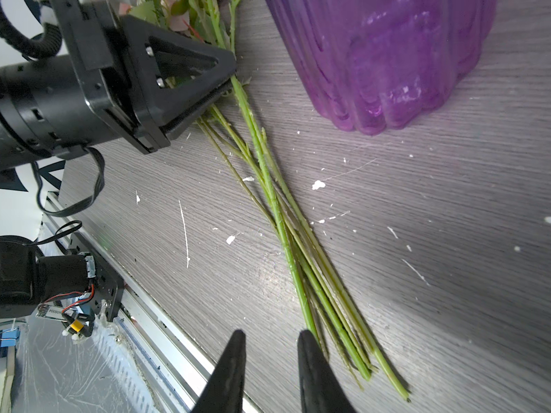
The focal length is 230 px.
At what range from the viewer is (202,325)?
9.88 inches

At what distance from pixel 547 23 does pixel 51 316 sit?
1.885 feet

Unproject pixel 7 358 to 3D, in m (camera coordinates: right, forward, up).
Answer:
(-0.665, 0.563, -0.353)

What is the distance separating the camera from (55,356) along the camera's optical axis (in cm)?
44.1

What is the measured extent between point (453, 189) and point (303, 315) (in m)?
0.137

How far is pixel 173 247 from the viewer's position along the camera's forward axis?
29.0cm

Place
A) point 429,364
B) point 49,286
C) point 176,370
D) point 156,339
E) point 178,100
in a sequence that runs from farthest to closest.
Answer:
1. point 49,286
2. point 156,339
3. point 176,370
4. point 178,100
5. point 429,364

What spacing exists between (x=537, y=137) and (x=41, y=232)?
83.6 cm

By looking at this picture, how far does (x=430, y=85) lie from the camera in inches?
4.78

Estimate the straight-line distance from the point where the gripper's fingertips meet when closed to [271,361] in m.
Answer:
0.133

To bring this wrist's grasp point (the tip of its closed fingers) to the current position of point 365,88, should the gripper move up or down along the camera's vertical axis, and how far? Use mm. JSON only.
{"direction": "up", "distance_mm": 109}

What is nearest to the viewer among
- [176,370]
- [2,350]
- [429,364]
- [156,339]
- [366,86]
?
[366,86]

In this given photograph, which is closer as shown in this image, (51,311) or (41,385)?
(51,311)

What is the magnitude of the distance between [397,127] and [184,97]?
0.496 ft

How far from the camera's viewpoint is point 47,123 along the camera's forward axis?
0.154 meters

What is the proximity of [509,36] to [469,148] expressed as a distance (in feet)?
0.209

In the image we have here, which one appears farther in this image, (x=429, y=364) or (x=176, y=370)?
(x=176, y=370)

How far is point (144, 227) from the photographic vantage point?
32.7 cm

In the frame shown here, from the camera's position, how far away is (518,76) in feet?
0.446

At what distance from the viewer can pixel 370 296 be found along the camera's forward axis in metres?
0.166

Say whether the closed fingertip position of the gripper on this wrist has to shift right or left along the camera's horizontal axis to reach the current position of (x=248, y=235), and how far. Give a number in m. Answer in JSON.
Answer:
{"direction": "left", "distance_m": 0.025}

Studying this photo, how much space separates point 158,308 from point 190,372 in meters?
0.085

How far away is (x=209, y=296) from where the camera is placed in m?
0.249

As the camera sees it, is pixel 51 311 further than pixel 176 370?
Yes

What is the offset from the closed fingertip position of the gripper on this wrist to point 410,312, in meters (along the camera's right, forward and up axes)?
(0.091, 0.059, -0.014)

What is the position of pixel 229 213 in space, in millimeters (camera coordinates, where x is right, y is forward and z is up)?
(-49, 244, -7)

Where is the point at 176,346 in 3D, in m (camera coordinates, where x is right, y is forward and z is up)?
(-0.115, 0.269, -0.153)
